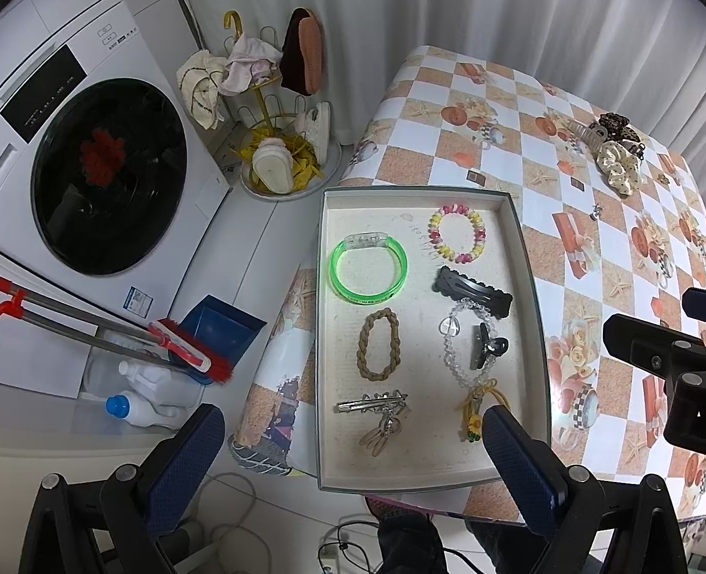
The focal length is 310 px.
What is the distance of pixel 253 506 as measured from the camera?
0.692 meters

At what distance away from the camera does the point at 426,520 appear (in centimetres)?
57.0

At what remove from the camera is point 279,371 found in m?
0.289

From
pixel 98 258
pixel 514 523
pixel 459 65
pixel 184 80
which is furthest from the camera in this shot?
pixel 184 80

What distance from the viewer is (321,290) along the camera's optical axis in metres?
0.288

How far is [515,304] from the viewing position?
0.296m

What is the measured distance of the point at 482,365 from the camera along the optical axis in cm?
26.8

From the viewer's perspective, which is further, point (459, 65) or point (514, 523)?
point (459, 65)

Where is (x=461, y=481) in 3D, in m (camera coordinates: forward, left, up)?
(0.216, -0.093, -0.162)

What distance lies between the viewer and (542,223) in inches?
13.21

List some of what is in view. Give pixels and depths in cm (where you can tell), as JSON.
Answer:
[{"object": "washing machine", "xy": [72, 174]}, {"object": "braided brown hair tie", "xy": [380, 345]}, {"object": "green bangle", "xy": [368, 270]}, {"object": "silver clip", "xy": [372, 403], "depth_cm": 26.6}]

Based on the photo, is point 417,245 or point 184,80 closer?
point 417,245

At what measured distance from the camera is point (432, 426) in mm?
256

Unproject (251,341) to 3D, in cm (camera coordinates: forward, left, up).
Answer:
(88.5, 30.1, -15.8)

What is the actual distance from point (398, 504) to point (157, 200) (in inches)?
34.55

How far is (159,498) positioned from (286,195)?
106.8 centimetres

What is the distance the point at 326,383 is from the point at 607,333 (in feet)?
0.766

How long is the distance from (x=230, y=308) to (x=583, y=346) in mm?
904
